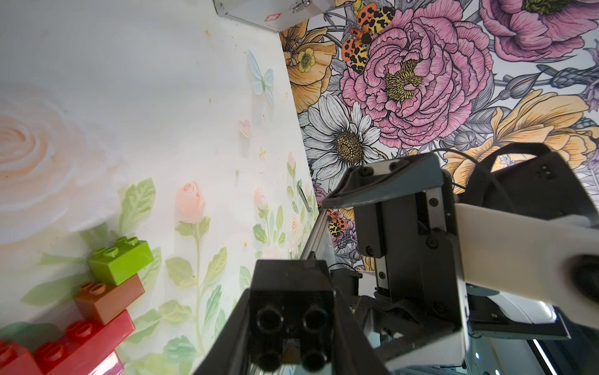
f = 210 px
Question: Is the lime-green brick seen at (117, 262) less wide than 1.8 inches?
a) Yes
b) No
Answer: a

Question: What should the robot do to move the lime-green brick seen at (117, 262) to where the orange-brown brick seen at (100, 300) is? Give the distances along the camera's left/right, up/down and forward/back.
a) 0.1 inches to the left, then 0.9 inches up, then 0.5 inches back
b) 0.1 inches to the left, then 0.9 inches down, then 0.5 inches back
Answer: b

